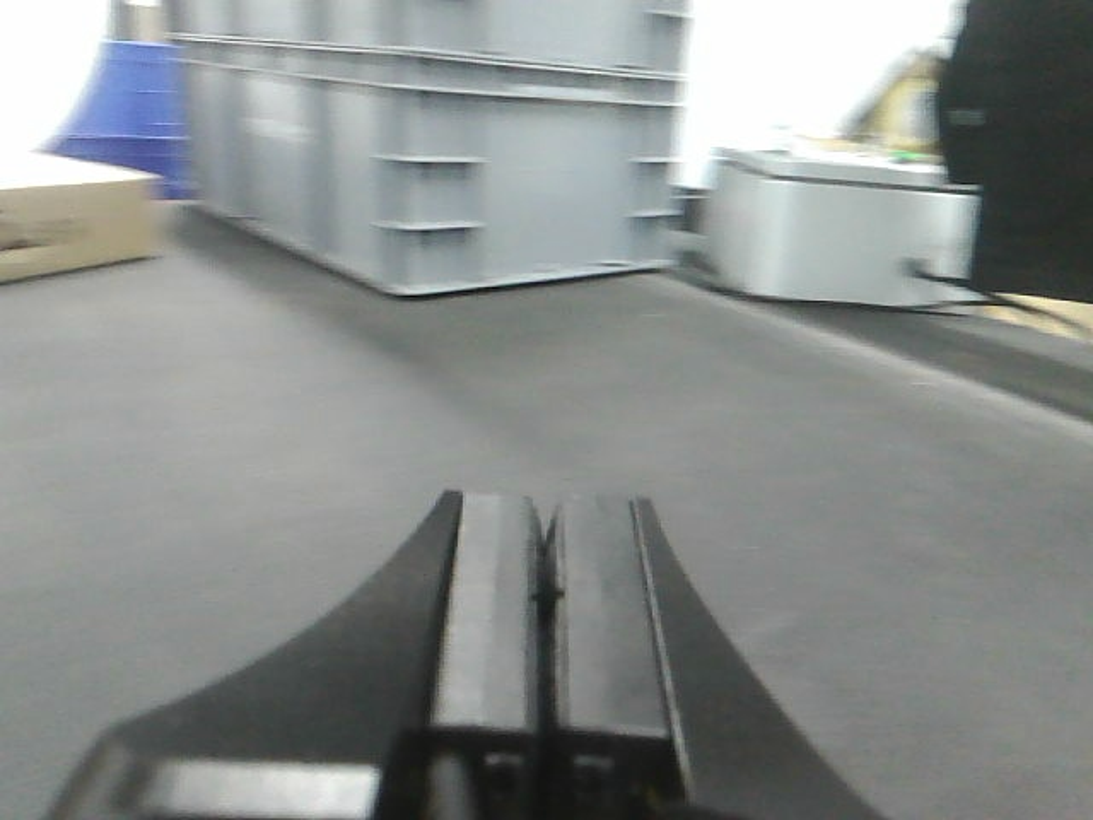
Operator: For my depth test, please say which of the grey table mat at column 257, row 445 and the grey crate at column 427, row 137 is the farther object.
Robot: grey crate
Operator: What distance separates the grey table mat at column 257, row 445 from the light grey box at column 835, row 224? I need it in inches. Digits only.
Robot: 26.5
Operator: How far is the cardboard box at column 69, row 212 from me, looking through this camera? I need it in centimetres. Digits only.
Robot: 82.4
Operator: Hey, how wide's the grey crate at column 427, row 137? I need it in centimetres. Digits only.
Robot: 22.0
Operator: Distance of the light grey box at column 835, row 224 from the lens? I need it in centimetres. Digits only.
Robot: 91.0
